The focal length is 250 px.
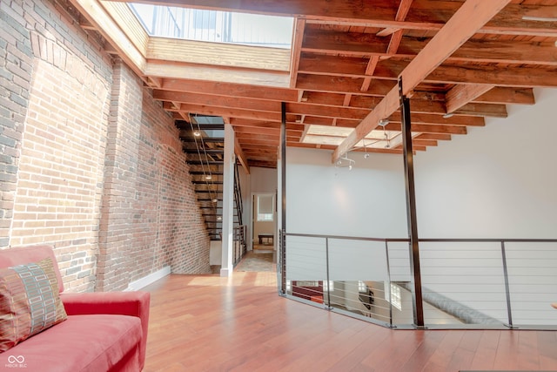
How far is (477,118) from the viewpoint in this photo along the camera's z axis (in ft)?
14.7

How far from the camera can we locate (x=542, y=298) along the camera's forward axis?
3.62 m

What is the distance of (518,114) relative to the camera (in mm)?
3834

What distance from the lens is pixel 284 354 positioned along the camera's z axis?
206cm

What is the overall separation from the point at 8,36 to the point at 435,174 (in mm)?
6996

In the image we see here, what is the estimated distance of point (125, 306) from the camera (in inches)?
69.6

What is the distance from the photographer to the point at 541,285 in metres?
3.72

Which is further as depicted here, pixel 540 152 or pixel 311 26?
pixel 540 152

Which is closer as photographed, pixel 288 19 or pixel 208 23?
pixel 288 19

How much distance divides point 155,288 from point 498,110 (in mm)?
6070

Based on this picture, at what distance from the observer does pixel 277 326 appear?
8.51 ft

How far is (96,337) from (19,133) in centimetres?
180

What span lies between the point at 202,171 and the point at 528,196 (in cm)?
601

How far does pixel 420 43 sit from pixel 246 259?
6098mm

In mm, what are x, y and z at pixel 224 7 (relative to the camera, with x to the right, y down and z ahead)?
(-475, -1583, 2250)

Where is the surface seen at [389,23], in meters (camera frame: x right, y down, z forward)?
(0.97, -1.42, 2.22)

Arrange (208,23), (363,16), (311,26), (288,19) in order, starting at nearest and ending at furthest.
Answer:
(363,16) → (311,26) → (288,19) → (208,23)

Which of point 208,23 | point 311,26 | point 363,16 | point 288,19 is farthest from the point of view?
point 208,23

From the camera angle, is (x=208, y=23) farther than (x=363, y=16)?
Yes

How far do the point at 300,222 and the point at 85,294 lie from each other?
16.4 ft

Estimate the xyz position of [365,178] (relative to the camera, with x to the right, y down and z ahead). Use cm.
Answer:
(231, -21, 671)

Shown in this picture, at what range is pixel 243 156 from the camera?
7773 millimetres

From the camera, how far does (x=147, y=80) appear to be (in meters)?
3.81
